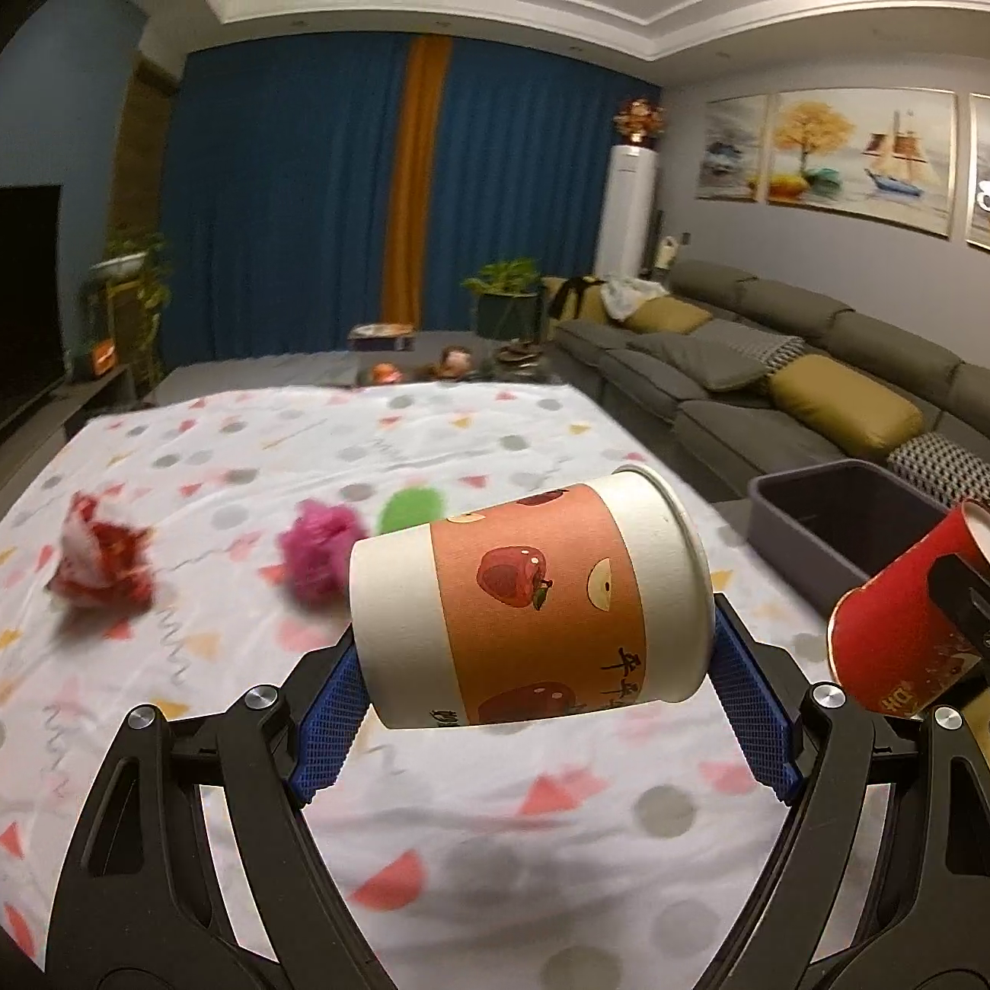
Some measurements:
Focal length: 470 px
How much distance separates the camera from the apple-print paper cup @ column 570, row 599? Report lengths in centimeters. 9.4 cm
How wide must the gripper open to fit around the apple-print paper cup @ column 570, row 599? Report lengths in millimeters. 52 mm
